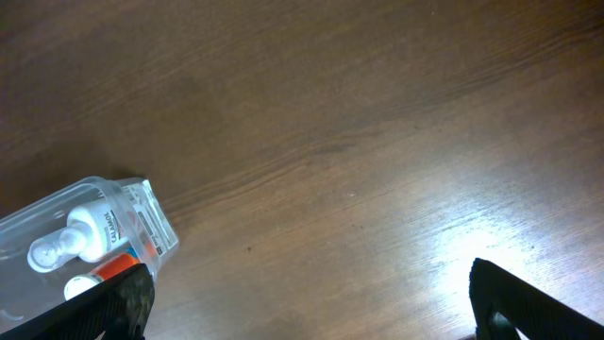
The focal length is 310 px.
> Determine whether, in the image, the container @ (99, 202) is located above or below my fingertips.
In the image, the container @ (99, 202) is above the fingertips.
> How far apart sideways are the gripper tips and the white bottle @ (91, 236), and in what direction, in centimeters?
Best guess: 21.3 centimeters to the left.
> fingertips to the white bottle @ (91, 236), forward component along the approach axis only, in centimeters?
About 17.9 centimeters along the axis.
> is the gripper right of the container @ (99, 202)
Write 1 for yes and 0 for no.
1
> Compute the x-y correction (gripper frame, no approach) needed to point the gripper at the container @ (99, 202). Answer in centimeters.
Move the gripper 21.8 centimeters to the left and 9.9 centimeters down.
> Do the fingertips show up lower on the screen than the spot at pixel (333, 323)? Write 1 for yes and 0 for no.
0.
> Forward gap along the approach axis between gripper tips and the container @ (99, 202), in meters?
0.211 meters forward.
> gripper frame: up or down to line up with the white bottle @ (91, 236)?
It's down in the gripper's frame.
